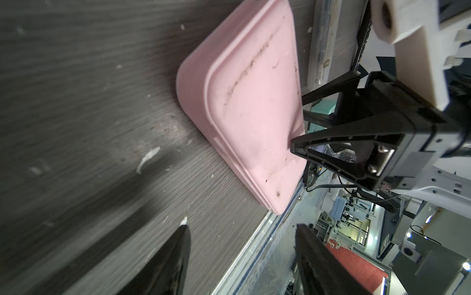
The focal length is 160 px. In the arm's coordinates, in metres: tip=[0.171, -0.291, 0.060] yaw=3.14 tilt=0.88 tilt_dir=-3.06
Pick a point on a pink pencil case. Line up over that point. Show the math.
Pink pencil case: pixel (239, 89)
Going straight down, the gripper lands at: (192, 200)
Offset right in the picture ~ 0.014 m
Offset up in the picture ~ 0.074 m
Picture right, in the arm's axes = (cos(yaw), sin(yaw)) = (cos(3.14), sin(3.14)) = (-1.000, 0.002)
Picture up, in the arm's axes = (-sin(yaw), cos(yaw)) = (-0.002, -1.000)
Move = offset right * picture right + offset up * picture up = 0.014 * (-1.000, 0.002) + 0.074 * (-0.002, -1.000) = (-0.014, -0.074) m
Goal = tip + move = (0.171, -0.291) + (-0.014, -0.074) = (0.157, -0.365) m
Distance to move = sqrt((-0.014)**2 + (-0.074)**2) = 0.075 m
Lined up to begin with (within 0.02 m)? 0.075 >= 0.02, so no
